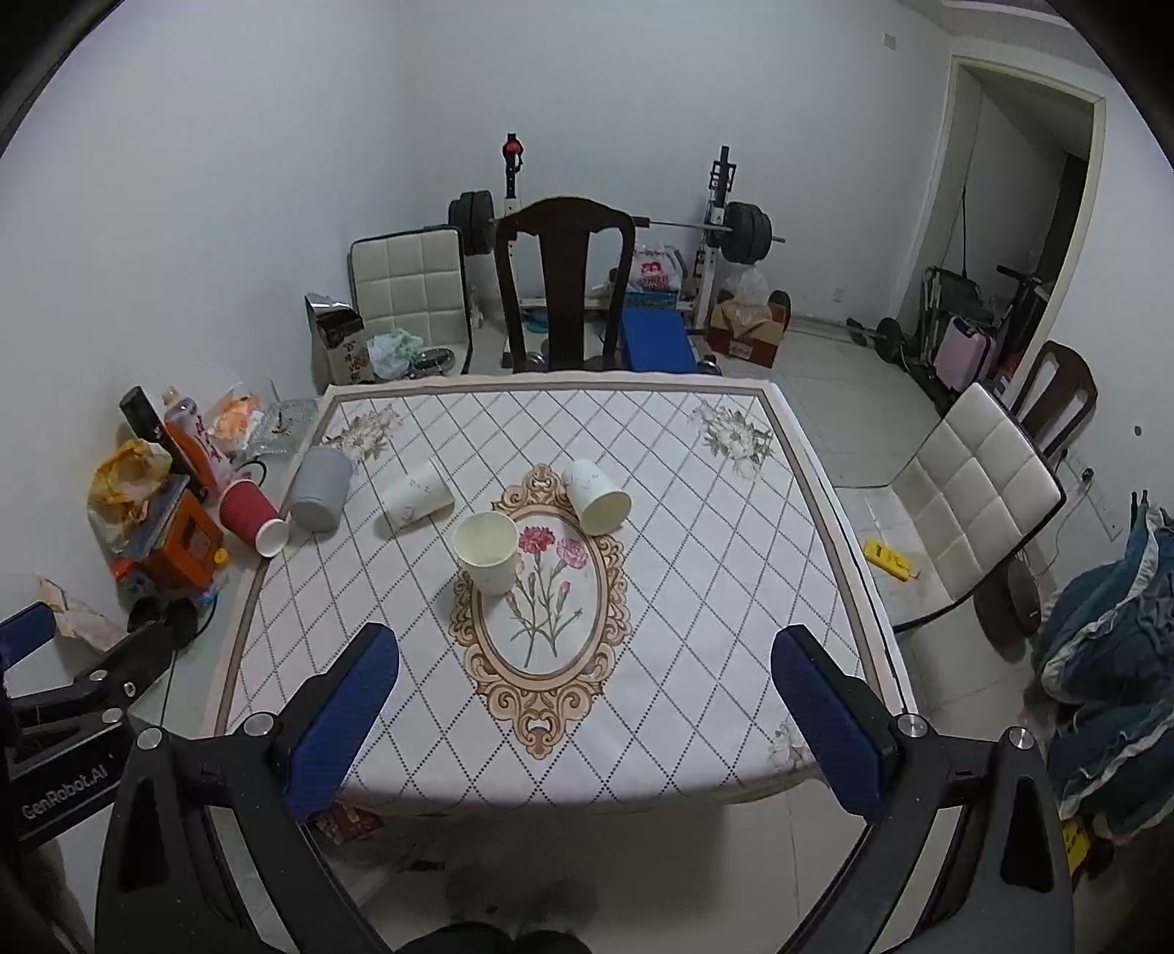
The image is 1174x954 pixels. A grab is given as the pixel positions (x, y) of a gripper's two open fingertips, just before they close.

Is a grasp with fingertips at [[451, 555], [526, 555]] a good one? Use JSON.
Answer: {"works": true}

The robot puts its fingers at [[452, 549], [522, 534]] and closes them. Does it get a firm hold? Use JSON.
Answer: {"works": true}

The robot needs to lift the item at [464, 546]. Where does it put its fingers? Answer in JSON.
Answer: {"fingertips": [[452, 563], [527, 544]]}

